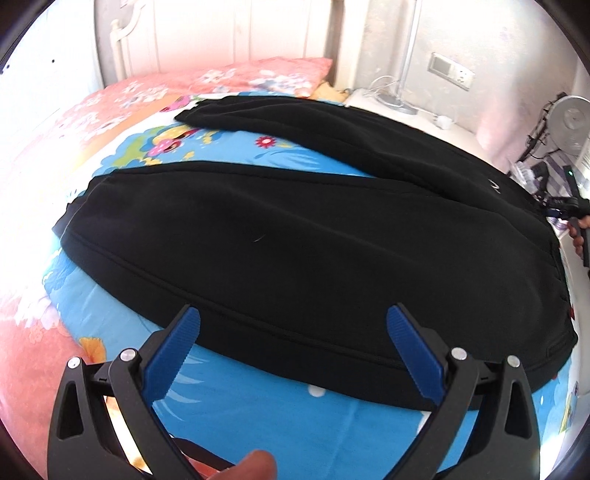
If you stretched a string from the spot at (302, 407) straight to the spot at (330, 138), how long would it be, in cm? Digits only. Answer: 31.7
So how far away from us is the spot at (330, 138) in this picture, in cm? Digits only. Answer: 29.8
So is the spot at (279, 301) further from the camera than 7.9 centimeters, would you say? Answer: Yes.
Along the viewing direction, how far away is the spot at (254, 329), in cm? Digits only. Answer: 15.9
